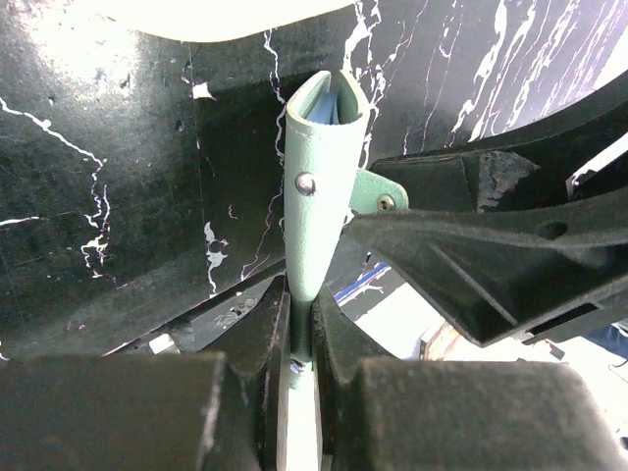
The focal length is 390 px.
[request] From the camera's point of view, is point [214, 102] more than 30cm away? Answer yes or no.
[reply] No
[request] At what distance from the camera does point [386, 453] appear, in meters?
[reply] 0.029m
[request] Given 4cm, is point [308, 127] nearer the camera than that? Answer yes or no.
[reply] No
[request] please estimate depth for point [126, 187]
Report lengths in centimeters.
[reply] 12.2cm
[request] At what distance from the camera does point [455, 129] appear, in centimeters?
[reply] 27.6cm
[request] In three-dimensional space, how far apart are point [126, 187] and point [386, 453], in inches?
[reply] 4.6in
